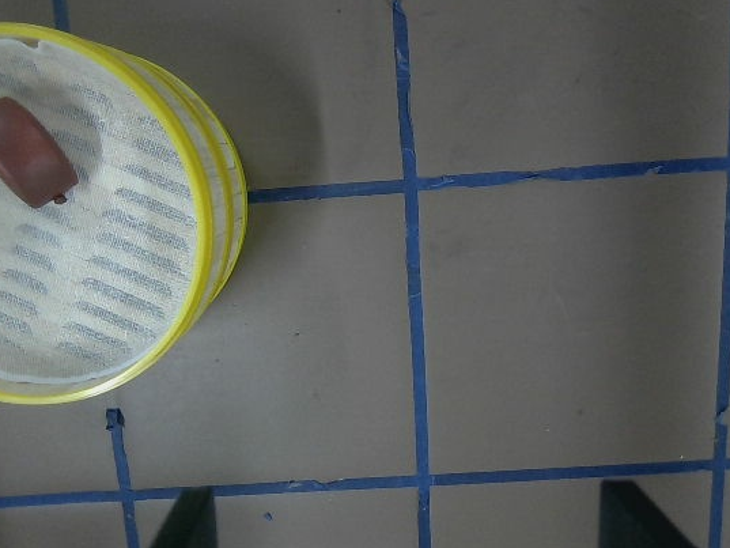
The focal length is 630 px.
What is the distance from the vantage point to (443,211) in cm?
47.0

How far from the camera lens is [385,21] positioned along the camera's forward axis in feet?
1.462

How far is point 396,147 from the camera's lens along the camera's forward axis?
462mm

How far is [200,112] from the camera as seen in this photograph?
1.368 feet

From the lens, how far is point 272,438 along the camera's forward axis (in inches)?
20.05

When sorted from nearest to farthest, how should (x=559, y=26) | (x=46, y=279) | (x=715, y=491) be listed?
(x=46, y=279), (x=559, y=26), (x=715, y=491)

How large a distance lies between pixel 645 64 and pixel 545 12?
0.079 meters

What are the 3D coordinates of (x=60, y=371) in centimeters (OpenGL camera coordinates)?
(-19.7, -6.3, -40.6)

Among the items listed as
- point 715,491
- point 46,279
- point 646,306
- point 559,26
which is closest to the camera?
point 46,279

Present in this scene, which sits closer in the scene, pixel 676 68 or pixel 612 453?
pixel 676 68

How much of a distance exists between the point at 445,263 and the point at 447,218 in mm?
34

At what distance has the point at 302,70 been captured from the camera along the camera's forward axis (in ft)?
1.491

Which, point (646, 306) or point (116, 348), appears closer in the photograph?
point (116, 348)

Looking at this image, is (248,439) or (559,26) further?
(248,439)

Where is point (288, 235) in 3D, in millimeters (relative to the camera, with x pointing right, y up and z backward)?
(-58, 29, -478)

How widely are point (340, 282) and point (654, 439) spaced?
28.0 cm

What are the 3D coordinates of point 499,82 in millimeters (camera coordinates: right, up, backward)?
(95, 136, -448)

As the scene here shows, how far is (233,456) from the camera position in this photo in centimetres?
51.3

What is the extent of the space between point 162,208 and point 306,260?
4.98 inches

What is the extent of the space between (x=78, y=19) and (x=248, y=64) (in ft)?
0.413

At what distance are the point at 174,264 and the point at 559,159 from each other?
0.277m

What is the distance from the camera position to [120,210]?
1.282ft

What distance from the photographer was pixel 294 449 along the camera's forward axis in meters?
0.511
